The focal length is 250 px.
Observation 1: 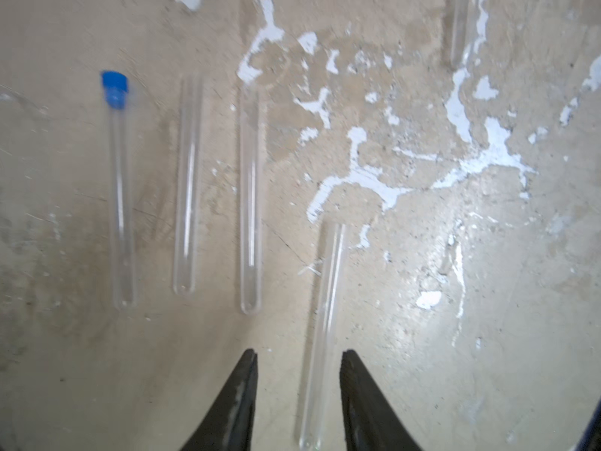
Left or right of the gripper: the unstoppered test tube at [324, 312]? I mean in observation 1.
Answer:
Right.
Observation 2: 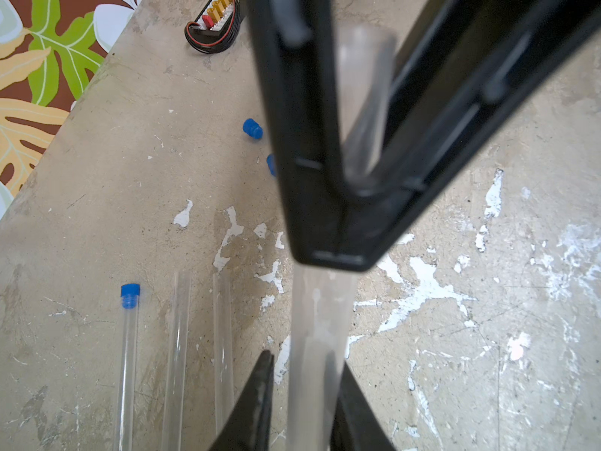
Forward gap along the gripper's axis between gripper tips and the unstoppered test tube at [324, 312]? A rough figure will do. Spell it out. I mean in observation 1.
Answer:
Seventy-two millimetres.
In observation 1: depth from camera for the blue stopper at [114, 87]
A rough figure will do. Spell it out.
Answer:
One hundred eighty-one millimetres.
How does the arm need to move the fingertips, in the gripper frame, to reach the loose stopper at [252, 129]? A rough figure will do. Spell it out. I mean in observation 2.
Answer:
Left by fifty-two millimetres, up by forty-seven millimetres and forward by two hundred thirty-two millimetres.
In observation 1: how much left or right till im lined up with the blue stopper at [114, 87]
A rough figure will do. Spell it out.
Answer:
Left by one hundred thirty-three millimetres.
